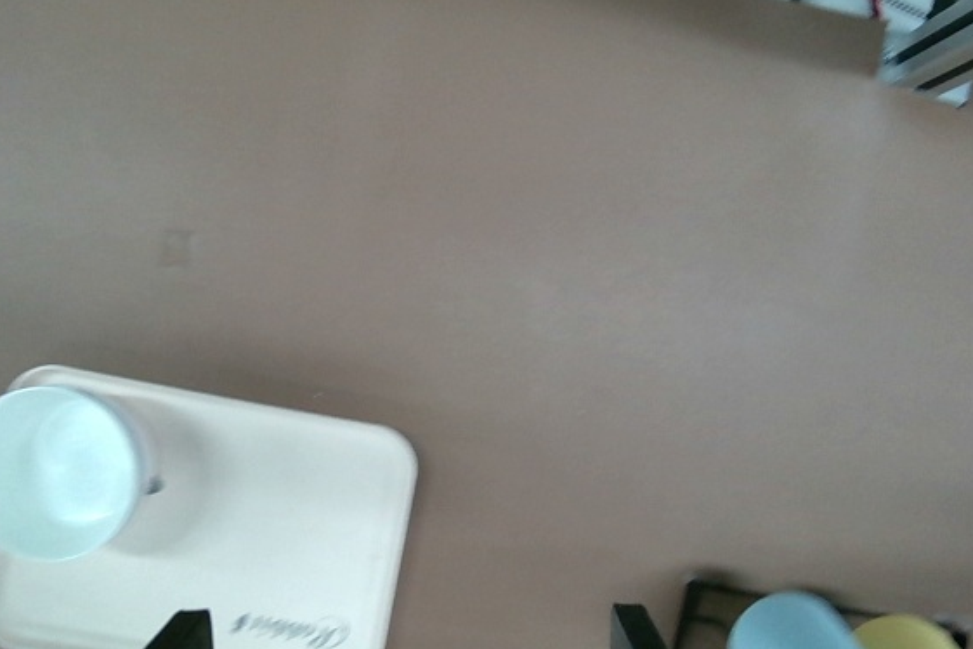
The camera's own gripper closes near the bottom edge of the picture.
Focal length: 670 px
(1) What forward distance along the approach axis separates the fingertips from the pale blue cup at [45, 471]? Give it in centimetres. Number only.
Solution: 32.6
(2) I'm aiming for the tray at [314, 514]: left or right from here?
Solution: left
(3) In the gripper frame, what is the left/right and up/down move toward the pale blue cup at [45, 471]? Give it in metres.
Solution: left by 0.295 / down by 0.045
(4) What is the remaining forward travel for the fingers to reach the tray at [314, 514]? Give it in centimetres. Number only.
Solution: 34.7
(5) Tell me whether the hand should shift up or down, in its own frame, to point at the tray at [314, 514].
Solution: down
